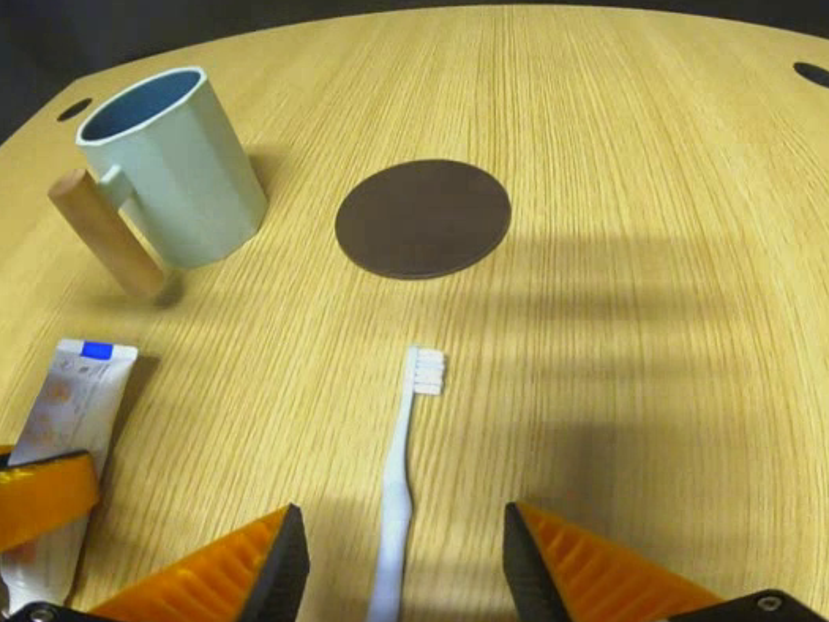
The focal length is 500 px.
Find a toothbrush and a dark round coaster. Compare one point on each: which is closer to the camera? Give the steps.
Toothbrush: pixel (422, 359), depth ~ 20.3 cm
Dark round coaster: pixel (422, 221), depth ~ 25.8 cm
Compare the depths: 20.3 < 25.8
Closer: toothbrush
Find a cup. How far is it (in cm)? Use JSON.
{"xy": [169, 161], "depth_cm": 21.9}
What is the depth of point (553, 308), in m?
0.21
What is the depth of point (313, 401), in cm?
20.5
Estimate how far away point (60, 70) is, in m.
0.62
